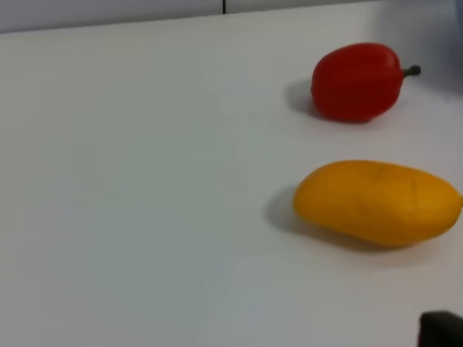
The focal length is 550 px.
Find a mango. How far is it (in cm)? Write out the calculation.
Pixel: (387, 204)
Edges: (368, 240), (389, 163)
Size in pixels = sqrt((389 - 368)**2 + (240 - 163)**2) = 80 px
True size ~ 6.1 cm
Distance = focal length * true size / size in pixels = 550 * 6.1 / 80 = 41.9 cm
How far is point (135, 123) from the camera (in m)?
0.545
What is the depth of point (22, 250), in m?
0.448
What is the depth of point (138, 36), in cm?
65.0
